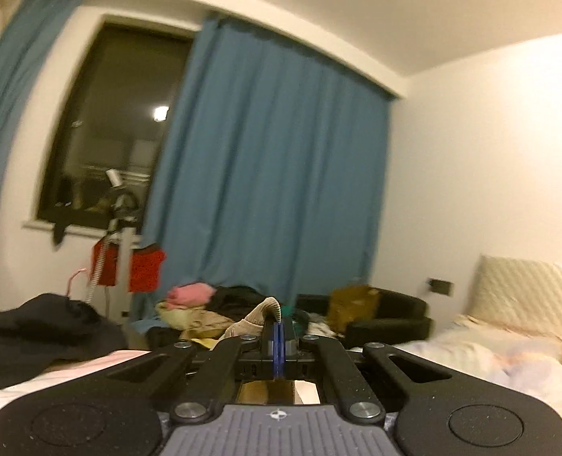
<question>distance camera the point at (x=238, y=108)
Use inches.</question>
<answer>69.8 in</answer>
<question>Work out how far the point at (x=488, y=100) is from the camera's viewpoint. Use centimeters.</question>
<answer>151.8 cm</answer>
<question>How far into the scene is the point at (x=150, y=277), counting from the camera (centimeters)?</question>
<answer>122.5 cm</answer>
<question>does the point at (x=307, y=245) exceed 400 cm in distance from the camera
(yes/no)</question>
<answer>no</answer>
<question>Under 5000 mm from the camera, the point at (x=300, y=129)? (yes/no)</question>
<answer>yes</answer>
